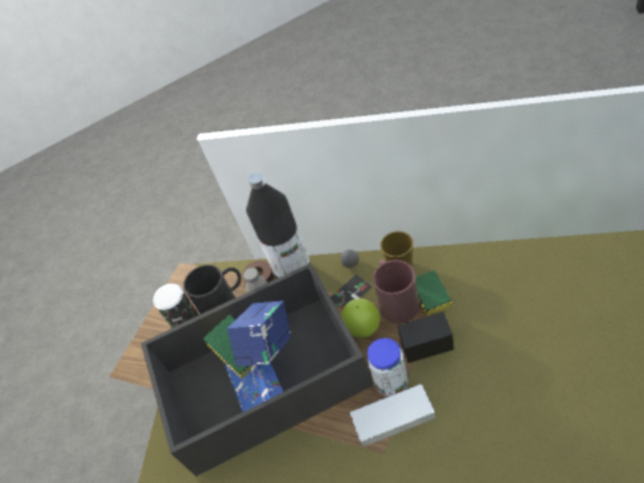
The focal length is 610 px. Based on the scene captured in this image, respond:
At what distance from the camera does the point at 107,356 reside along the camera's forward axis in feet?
7.774

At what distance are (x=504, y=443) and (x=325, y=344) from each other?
0.413 m

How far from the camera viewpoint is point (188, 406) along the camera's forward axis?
1.255 metres

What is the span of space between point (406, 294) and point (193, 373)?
0.487m

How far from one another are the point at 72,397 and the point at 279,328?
145.4 centimetres

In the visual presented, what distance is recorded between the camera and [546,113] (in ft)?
4.839

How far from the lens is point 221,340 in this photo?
1.202 meters

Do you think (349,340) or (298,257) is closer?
(349,340)

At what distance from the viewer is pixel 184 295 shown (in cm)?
131.1

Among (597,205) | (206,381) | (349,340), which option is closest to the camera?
(349,340)

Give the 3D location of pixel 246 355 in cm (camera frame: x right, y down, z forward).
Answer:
(-13.8, 20.8, 111.3)

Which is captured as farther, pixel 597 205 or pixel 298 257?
pixel 597 205

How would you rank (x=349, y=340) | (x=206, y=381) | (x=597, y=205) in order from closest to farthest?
1. (x=349, y=340)
2. (x=206, y=381)
3. (x=597, y=205)

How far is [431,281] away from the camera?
1301 millimetres

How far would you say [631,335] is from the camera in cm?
114.7

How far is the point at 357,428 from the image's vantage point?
3.671 ft

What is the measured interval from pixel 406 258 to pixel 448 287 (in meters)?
0.115

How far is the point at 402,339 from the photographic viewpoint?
3.875ft

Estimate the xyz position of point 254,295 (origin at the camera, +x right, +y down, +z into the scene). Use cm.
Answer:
(-14.0, 11.3, 126.6)

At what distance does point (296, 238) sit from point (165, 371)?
39.3 cm

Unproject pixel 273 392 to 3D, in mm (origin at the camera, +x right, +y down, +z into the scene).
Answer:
(-93, 285, 1144)

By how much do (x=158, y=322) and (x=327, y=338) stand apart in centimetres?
41.2
